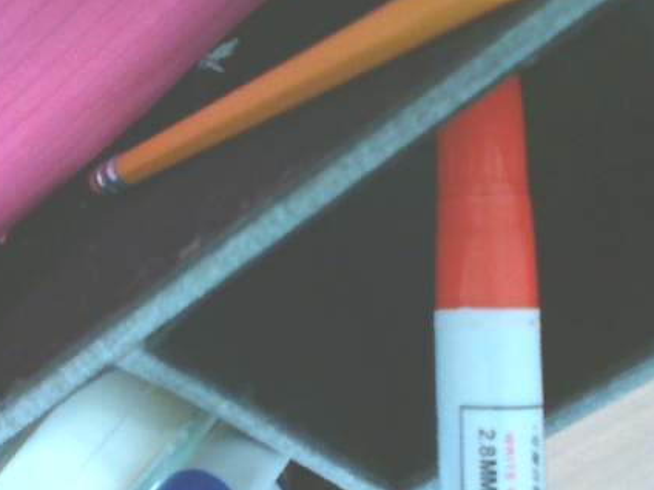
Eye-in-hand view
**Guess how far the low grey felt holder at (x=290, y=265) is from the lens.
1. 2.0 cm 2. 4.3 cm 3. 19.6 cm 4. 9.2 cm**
3

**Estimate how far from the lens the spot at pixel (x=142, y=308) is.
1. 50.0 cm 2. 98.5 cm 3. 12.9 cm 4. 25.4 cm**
3

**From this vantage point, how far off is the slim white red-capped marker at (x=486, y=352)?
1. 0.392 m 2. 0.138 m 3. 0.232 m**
2

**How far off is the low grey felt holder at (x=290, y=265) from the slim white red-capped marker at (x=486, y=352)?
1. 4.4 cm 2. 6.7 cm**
2

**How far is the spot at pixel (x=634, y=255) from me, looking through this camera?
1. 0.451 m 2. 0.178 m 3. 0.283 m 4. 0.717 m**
2

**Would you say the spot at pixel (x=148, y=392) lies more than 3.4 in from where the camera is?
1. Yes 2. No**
1

